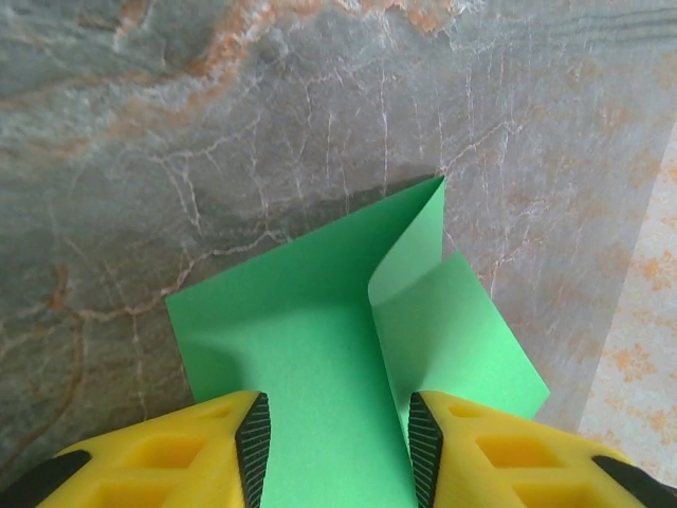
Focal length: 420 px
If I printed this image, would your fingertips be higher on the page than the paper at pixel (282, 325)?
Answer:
no
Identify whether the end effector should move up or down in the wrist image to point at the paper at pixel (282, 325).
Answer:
up
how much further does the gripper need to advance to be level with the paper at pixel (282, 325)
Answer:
1.0 cm
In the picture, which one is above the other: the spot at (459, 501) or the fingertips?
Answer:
the fingertips
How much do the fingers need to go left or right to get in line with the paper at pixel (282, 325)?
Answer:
left 1.3 cm
